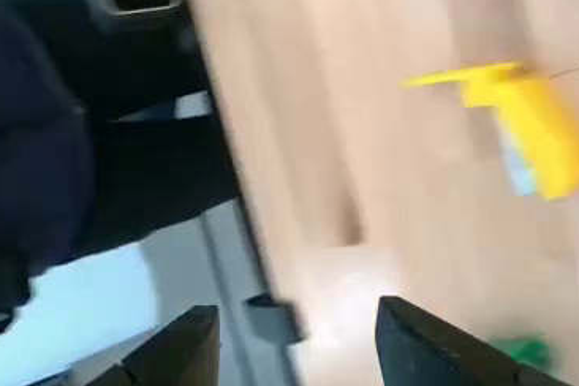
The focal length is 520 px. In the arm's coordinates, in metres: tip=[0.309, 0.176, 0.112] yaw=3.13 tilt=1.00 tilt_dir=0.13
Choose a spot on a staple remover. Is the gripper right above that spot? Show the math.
Staple remover: pixel (548, 136)
Where the gripper would land: (574, 202)
Offset right in the image ≈ -0.007 m
Offset up in the image ≈ 0.023 m
Image right, in the arm's axes = (cos(yaw), sin(yaw)) = (cos(3.13), sin(3.13)) = (-1.000, 0.012)
Image up, in the arm's axes = (-sin(yaw), cos(yaw)) = (-0.012, -1.000)
Move = offset right · image right + offset up · image up = -0.007 · (-1.000, 0.012) + 0.023 · (-0.012, -1.000) = (0.007, -0.023) m
New position = tip + move = (0.309, 0.176) + (0.007, -0.023) = (0.316, 0.153) m
Distance to move = √(0.007² + (-0.023)²) = 0.024 m
Lined up (within 0.02 m)? 0.024 ≥ 0.02, so no
